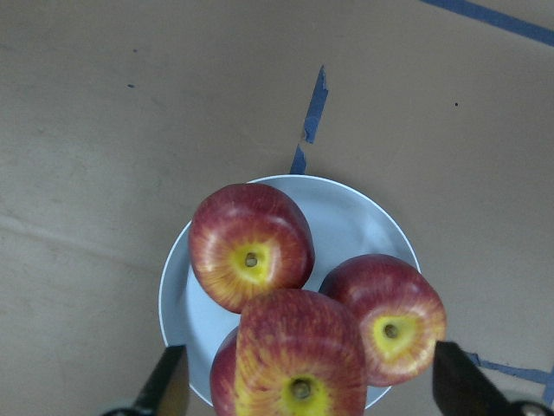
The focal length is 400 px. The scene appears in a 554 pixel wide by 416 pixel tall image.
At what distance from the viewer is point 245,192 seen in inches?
8.91

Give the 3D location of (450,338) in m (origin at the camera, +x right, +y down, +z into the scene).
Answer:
(0.130, 0.097, 0.302)

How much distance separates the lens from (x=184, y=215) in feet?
0.947

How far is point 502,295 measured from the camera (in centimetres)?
29.8

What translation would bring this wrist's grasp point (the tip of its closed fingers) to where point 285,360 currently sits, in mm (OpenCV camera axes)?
(-9, 5, 5)

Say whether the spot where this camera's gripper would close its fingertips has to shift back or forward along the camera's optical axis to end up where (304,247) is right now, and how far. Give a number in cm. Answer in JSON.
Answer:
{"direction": "forward", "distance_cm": 6.4}

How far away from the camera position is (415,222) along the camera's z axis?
291mm

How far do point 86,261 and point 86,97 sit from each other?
11.6 centimetres

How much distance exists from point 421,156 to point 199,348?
0.689 ft

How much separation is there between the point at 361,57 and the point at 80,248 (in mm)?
240

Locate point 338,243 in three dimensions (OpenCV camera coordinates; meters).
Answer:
(0.043, 0.025, 0.290)

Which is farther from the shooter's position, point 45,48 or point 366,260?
point 45,48

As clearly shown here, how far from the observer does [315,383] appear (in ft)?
0.557

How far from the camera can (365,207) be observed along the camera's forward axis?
0.275 m

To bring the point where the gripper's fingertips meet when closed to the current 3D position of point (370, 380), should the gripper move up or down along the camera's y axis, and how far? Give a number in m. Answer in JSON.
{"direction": "down", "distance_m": 0.041}

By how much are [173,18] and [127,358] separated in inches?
9.69

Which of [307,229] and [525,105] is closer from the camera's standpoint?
[307,229]

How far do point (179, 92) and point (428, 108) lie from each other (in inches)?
6.85

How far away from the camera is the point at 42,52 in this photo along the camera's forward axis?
0.274 metres

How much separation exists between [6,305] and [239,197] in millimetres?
207

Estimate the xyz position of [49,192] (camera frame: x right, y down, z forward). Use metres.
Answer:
(-0.162, -0.012, 0.285)

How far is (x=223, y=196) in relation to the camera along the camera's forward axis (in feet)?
0.740

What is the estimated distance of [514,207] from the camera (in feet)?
0.952

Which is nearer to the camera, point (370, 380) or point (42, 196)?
point (370, 380)

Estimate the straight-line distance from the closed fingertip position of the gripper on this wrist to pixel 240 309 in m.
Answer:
0.073
